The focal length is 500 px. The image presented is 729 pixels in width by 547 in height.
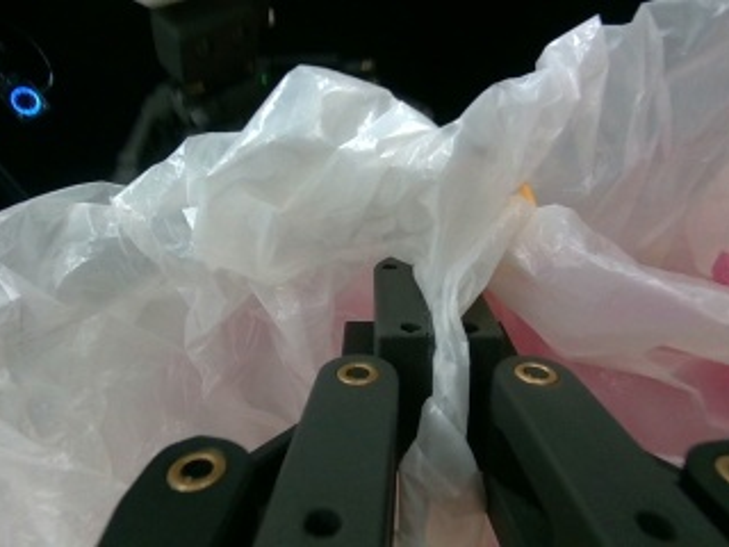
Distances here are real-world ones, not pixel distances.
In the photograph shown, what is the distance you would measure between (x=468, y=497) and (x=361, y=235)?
7.6 cm

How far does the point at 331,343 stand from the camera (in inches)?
5.84

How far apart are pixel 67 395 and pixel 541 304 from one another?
166 millimetres

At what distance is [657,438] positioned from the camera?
0.13 metres

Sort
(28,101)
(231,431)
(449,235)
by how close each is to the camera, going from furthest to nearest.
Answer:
1. (28,101)
2. (231,431)
3. (449,235)

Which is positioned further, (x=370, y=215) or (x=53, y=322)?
(x=53, y=322)

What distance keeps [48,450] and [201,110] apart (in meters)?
0.15

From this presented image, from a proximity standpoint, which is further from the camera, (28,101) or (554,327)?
(28,101)

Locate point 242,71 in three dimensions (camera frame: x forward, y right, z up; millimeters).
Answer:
(245, -60, 100)

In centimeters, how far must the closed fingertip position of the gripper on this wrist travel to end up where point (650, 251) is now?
10.0

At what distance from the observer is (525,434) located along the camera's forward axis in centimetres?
6.4

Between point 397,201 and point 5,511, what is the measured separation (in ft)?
0.54

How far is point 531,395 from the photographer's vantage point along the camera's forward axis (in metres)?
0.07

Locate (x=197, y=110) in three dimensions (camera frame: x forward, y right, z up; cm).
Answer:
(22.9, -7.7, 7.5)

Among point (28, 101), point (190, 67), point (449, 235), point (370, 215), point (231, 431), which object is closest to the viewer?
point (449, 235)

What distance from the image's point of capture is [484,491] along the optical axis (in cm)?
7.8

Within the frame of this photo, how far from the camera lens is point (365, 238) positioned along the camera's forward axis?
13.6 cm

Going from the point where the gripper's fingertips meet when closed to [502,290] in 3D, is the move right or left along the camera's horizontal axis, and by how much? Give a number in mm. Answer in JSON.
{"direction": "right", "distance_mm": 24}

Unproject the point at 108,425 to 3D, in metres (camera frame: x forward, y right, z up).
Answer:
(0.177, -0.092, -0.054)

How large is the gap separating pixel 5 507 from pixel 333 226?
0.14 metres

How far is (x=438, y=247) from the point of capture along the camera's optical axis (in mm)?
99

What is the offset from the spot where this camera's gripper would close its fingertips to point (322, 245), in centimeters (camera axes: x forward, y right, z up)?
(3.2, -2.2, 1.5)

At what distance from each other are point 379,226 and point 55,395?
0.449 ft

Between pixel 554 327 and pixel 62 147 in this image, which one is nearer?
pixel 554 327

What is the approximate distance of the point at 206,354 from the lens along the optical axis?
175mm

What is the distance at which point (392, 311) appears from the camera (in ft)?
0.29

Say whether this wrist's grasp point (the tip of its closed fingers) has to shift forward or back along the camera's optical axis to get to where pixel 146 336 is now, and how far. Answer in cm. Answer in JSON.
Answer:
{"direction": "forward", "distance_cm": 7.2}
